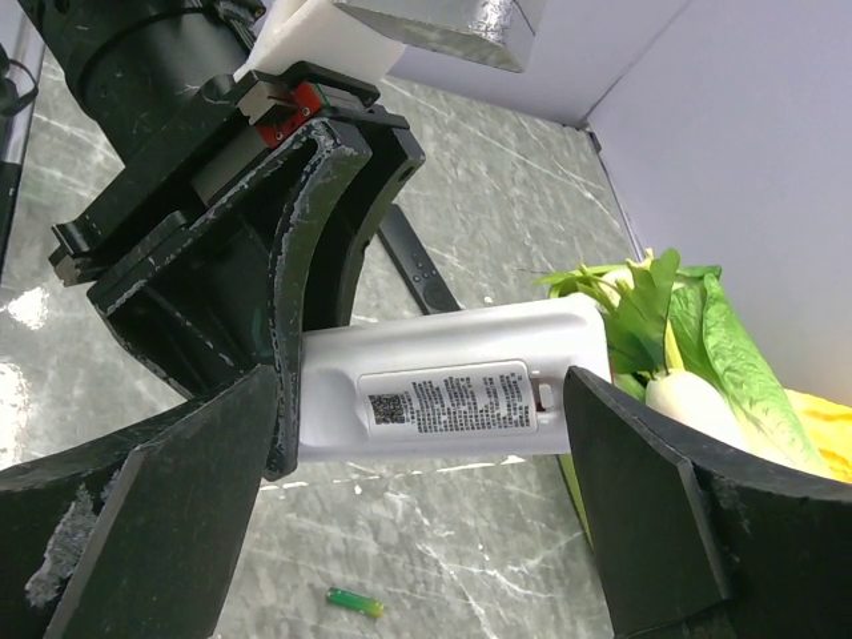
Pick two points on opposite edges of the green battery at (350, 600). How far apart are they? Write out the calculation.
Real span ≈ 4.4 cm
Endpoints: (328, 593), (383, 612)
Span in the image = √((383 - 328)² + (612 - 593)²) = 58 px
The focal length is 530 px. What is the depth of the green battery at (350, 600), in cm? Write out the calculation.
Depth = focal length × real span / span in the image = 530 × 4.4 / 58 = 40.2 cm
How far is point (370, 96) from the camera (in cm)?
16.8
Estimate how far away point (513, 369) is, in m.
0.153
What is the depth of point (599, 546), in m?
0.116
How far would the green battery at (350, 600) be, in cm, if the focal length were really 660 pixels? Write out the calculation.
Depth = focal length × real span / span in the image = 660 × 4.4 / 58 = 50.1 cm
